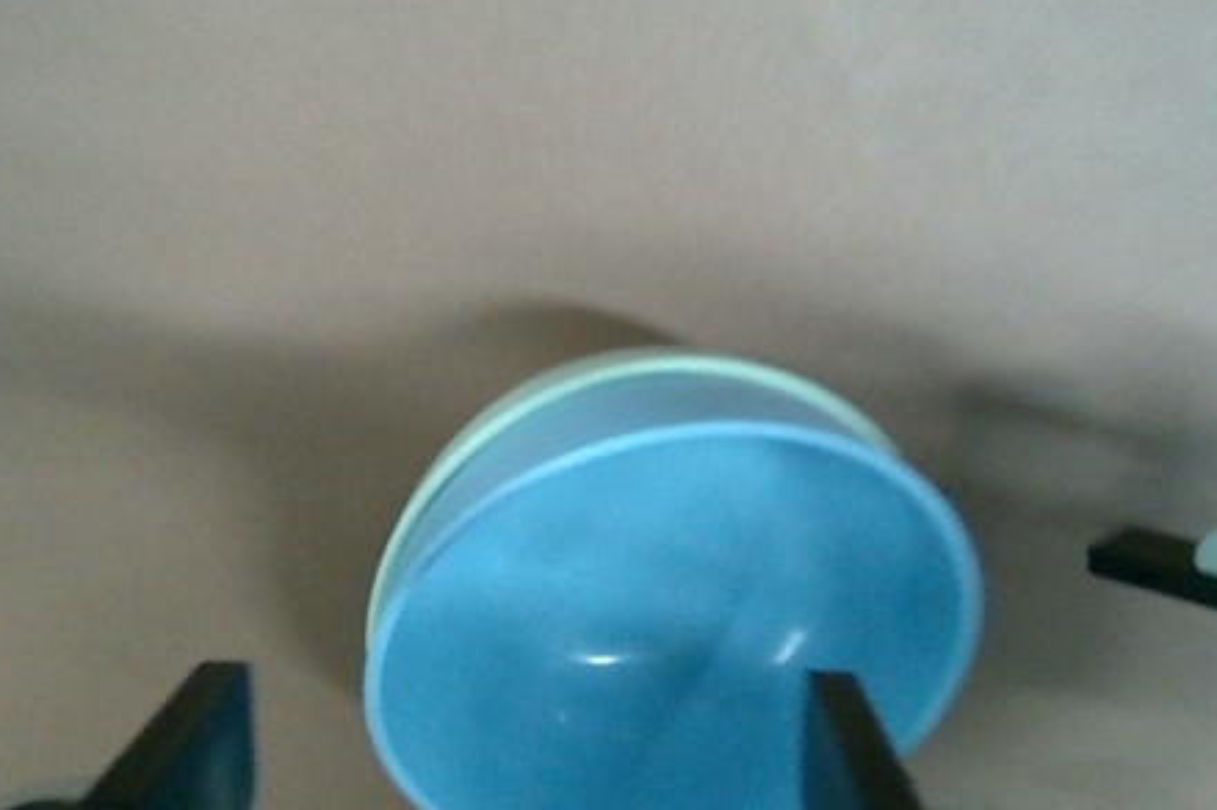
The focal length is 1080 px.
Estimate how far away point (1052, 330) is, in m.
0.298
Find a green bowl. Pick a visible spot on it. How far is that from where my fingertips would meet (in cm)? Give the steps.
Where the fingertips would meet: at (527, 740), depth ≈ 16.4 cm
Green bowl: at (532, 427), depth ≈ 20.8 cm
Forward = object depth − fingertip depth = 20.8 − 16.4 = 4.4 cm
Right of the fingertips ≈ -0.2 cm
Down from the fingertips ≈ -4.5 cm
Total distance = √(forward² + right² + down²) = √(4.4² + (-0.2)² + (-4.5)²) = 6.3 cm
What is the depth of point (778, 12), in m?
0.260
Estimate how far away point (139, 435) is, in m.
0.266
